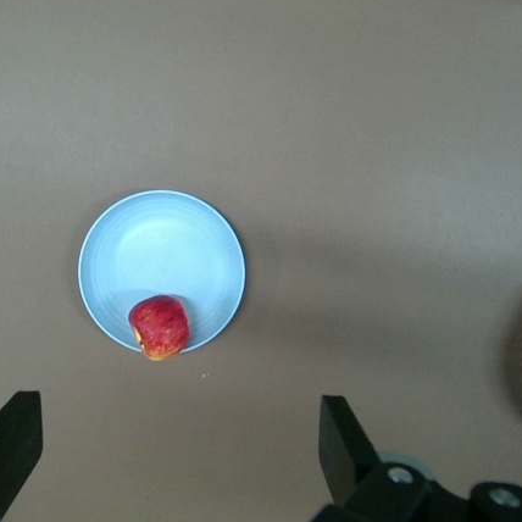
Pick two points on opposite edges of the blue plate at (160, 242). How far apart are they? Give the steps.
Real size ~ 20.0 cm
Edges: (78, 270), (244, 270)
Size in pixels = 244 - 78 = 166 px
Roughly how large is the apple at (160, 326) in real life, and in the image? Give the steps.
Real size ~ 7.1 cm
Edges: (149, 297), (172, 355)
Size in pixels = sqrt((172 - 149)**2 + (355 - 297)**2) = 62 px
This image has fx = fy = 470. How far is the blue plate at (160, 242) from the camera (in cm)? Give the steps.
Depth = focal length * real size / size in pixels = 470 * 20.0 / 166 = 56.6 cm
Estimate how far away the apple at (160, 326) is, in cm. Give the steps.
Depth = focal length * real size / size in pixels = 470 * 7.1 / 62 = 53.8 cm
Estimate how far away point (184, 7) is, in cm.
55.9
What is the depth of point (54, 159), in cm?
57.8
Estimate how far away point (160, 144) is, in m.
0.576
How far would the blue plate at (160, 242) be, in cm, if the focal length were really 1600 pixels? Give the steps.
Depth = focal length * real size / size in pixels = 1600 * 20.0 / 166 = 192.8 cm
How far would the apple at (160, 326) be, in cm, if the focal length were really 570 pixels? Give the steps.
Depth = focal length * real size / size in pixels = 570 * 7.1 / 62 = 65.3 cm
